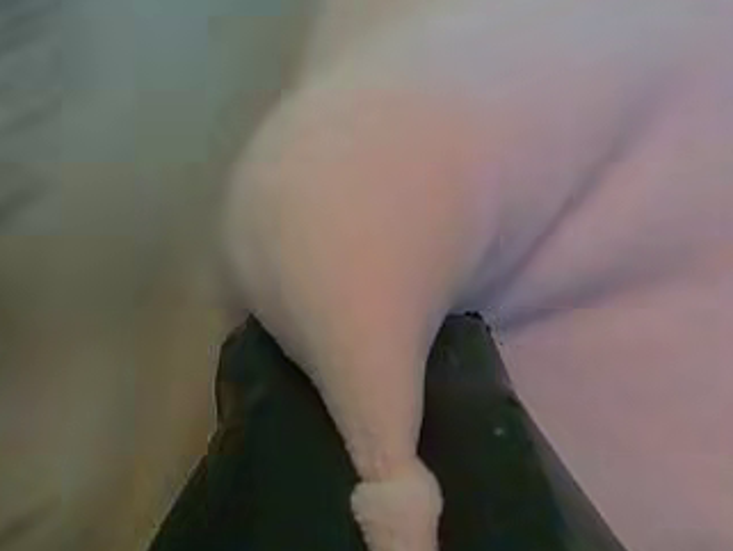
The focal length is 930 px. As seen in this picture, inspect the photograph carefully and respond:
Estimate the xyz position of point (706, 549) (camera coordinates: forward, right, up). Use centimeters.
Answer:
(9.5, 3.3, -2.7)

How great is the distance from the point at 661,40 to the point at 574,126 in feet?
0.082

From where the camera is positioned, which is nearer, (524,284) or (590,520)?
(590,520)

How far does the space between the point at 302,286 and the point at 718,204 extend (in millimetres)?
61

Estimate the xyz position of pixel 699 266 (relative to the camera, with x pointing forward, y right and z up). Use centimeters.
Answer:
(11.0, 3.8, 0.1)

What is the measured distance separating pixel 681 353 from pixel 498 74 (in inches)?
1.45

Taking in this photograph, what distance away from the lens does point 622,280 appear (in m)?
0.106

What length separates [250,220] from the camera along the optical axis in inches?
3.00

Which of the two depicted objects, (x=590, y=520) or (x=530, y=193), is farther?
(x=530, y=193)

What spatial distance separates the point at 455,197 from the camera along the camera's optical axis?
0.083 meters

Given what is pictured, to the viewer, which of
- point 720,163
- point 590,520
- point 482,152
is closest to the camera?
point 590,520

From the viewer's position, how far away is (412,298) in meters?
0.075

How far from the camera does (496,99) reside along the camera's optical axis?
0.304ft

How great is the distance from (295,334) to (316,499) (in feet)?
0.046

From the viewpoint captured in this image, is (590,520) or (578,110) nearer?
(590,520)

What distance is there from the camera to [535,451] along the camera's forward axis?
6.9 cm

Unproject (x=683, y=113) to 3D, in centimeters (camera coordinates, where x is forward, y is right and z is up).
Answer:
(11.4, 3.7, 1.9)

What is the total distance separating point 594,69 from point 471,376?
49 mm

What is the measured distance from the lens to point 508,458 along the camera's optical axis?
0.067 meters

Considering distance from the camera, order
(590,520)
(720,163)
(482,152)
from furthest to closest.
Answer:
(720,163) → (482,152) → (590,520)

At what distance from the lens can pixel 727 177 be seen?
0.373 ft

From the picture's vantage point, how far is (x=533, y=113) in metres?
0.096

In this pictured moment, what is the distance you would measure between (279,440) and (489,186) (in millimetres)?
34
